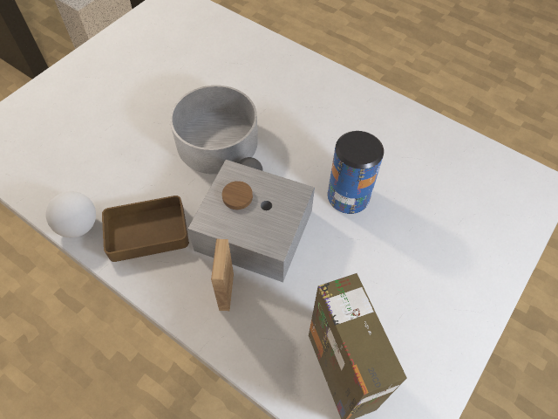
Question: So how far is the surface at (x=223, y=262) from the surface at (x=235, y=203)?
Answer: approximately 107 millimeters

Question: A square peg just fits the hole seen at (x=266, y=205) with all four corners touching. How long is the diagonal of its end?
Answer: approximately 16 millimeters

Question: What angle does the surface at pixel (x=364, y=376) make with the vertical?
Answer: approximately 90 degrees

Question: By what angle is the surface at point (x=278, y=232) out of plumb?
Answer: approximately 90 degrees

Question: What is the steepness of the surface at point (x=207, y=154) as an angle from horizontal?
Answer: approximately 88 degrees

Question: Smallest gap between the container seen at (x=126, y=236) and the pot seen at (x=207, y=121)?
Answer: approximately 67 millimeters

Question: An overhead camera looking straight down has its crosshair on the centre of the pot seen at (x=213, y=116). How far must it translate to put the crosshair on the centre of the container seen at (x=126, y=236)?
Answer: approximately 198 millimeters

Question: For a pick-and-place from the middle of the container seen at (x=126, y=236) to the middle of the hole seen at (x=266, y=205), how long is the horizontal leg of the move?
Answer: approximately 177 millimeters

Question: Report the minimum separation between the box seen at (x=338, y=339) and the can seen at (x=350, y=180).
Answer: approximately 174 millimeters

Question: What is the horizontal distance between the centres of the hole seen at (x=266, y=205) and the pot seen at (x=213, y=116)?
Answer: approximately 188 millimeters

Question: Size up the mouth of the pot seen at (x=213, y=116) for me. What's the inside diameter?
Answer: approximately 129 millimeters

